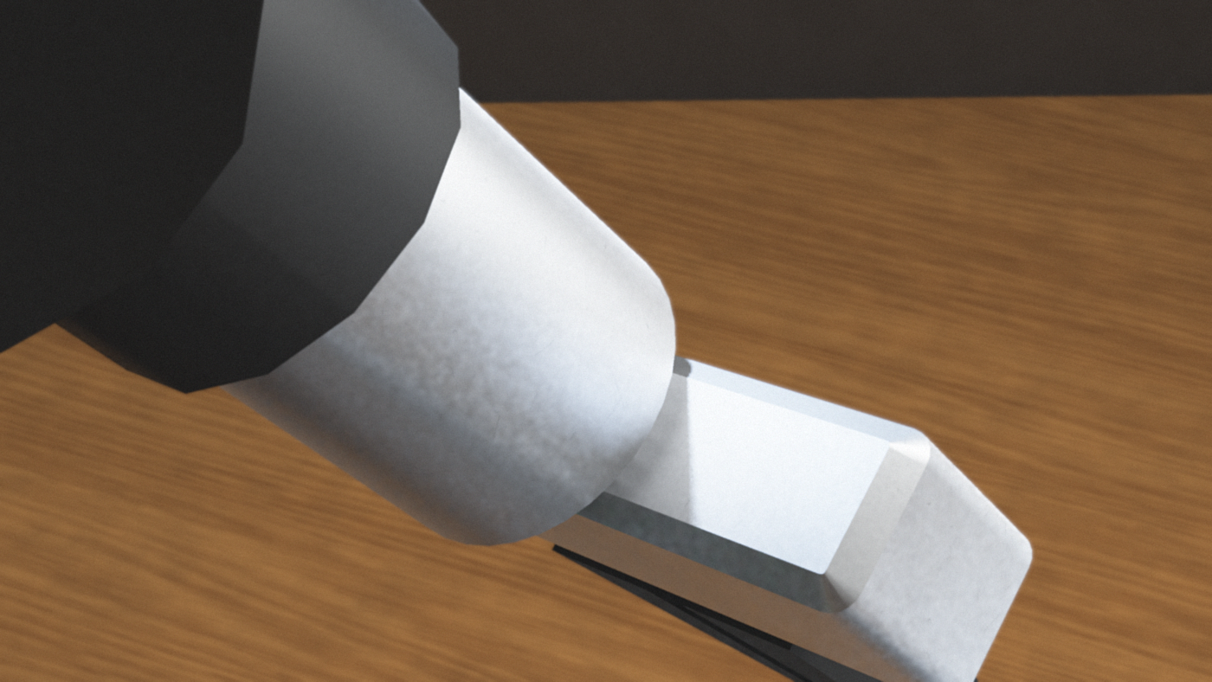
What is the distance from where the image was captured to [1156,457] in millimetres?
2347

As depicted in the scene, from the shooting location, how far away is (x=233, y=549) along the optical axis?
220.0 centimetres

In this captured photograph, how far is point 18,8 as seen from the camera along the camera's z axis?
7.32 inches

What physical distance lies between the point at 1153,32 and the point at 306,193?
281.1cm

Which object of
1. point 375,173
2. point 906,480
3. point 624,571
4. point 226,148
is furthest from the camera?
point 624,571

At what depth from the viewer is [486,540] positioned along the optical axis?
291mm

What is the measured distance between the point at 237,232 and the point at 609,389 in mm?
68

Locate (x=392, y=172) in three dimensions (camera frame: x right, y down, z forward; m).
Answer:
(-0.025, -0.020, 0.238)

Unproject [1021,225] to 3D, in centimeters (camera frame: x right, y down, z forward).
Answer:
(54.7, -15.2, 269.9)

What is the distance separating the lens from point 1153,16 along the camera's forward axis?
287.5 centimetres

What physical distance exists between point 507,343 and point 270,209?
45mm

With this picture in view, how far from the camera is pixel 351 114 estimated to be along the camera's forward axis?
0.233 metres

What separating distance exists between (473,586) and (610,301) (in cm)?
190.9

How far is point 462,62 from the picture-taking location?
285.9 cm

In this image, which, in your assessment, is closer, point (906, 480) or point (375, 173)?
point (375, 173)

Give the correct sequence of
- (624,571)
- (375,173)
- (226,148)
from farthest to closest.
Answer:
(624,571), (375,173), (226,148)

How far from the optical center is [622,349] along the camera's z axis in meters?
0.280

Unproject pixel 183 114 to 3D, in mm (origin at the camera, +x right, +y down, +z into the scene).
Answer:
(-41, -22, 197)

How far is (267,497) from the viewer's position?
226.4cm

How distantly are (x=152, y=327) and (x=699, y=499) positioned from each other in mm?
81

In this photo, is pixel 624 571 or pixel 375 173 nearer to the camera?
pixel 375 173

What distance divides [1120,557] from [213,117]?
2122 millimetres

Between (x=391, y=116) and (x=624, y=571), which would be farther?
(x=624, y=571)
